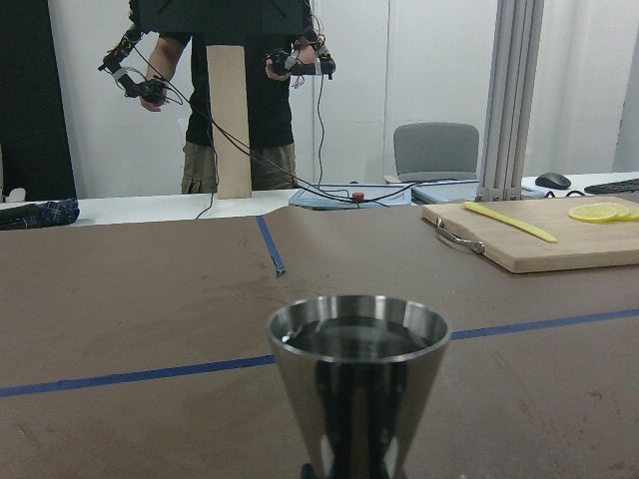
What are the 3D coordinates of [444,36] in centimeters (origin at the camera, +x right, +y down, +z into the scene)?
(70.4, -116.3, 262.0)

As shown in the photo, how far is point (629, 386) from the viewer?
0.295 meters

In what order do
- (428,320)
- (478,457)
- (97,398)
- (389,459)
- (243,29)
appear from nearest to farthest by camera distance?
(389,459)
(428,320)
(478,457)
(97,398)
(243,29)

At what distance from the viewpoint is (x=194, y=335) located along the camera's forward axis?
1.186 ft

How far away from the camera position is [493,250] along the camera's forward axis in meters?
0.505

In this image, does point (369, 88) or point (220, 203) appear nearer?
point (220, 203)

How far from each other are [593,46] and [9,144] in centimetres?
289.7

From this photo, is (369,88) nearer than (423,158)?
No

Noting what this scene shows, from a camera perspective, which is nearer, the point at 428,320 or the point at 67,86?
the point at 428,320

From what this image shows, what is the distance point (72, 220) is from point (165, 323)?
31.54 inches

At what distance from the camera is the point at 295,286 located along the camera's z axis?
17.69 inches

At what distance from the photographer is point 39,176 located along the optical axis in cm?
218.8

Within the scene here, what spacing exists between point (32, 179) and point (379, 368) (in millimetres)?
2465

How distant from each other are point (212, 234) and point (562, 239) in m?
0.432

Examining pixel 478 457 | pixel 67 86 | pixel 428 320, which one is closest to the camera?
pixel 428 320

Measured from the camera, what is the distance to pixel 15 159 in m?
2.137

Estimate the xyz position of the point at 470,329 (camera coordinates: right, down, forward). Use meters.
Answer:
(0.119, 0.070, 0.368)

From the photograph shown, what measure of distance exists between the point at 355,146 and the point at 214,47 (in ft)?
5.244

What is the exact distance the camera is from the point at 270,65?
143.7 centimetres

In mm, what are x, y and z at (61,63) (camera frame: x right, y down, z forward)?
(-1231, -852, 2201)

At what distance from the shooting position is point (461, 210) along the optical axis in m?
0.659

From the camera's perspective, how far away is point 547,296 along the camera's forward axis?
0.426 metres

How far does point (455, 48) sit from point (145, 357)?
2768mm
